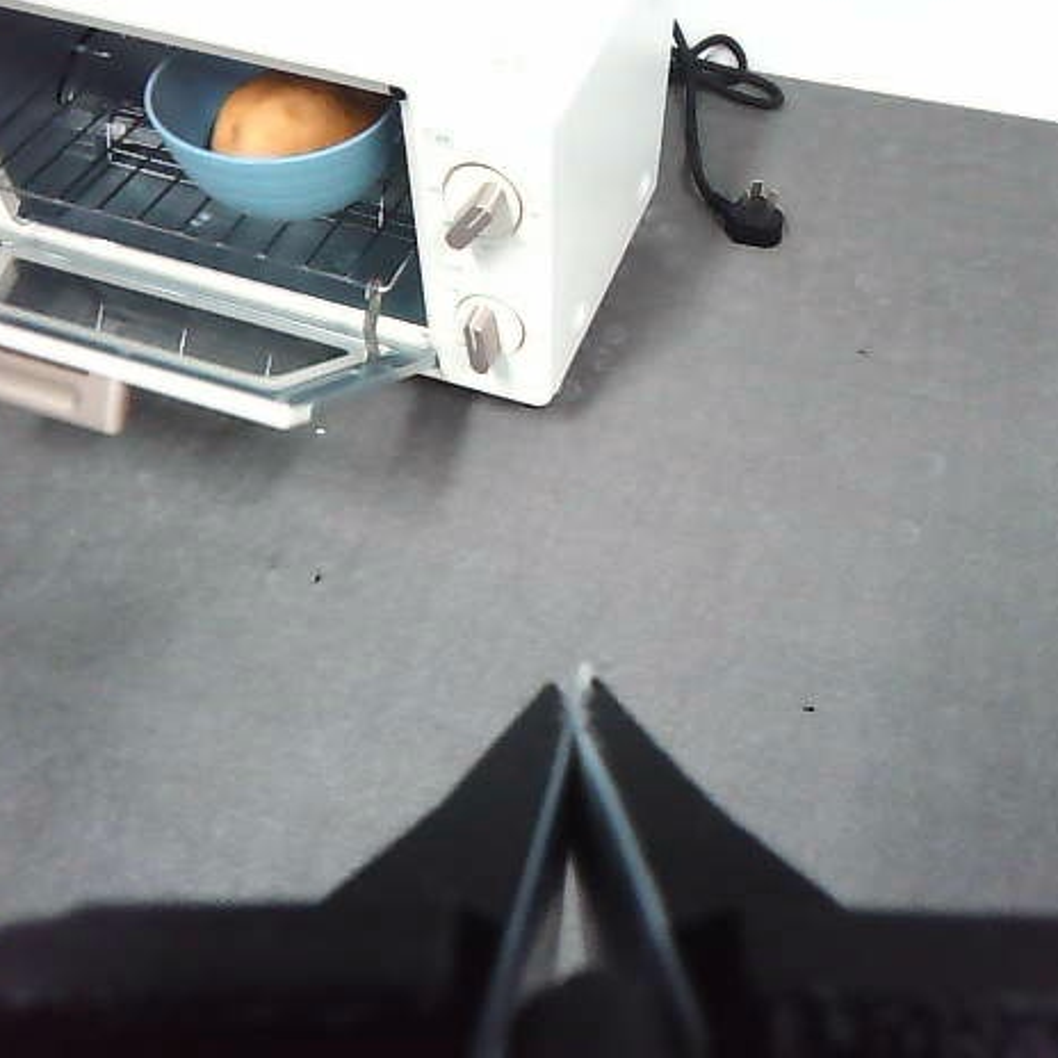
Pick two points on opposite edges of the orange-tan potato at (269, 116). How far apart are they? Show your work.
Real size ≈ 6.3 cm
Edges: (221, 106), (355, 136)
Size in the image = √((355 − 221)² + (136 − 106)²) = 137 px
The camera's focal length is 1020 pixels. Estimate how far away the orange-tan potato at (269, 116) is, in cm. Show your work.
Depth = focal length × real size ÷ size in the image = 1020 × 6.3 ÷ 137 = 46.9 cm
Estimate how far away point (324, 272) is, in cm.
54.2
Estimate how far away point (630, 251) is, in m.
0.669
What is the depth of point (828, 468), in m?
0.569
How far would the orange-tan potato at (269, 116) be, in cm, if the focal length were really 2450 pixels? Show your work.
Depth = focal length × real size ÷ size in the image = 2450 × 6.3 ÷ 137 = 112.7 cm
